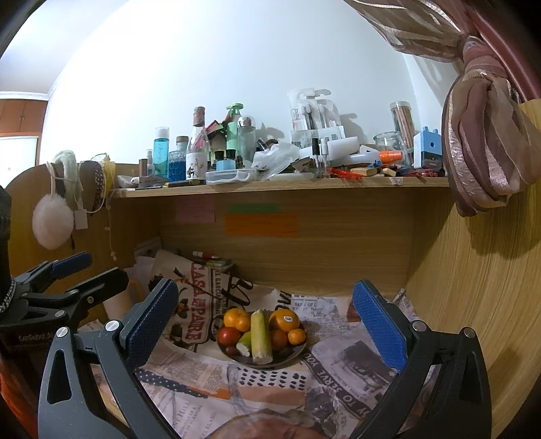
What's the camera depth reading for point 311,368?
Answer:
0.318 meters
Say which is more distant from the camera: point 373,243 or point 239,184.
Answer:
Point 373,243
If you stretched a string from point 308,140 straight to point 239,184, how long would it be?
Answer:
0.212 meters
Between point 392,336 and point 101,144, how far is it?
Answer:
1.153 meters
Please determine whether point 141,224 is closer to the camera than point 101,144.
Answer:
Yes
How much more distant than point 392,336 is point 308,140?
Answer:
0.373 meters
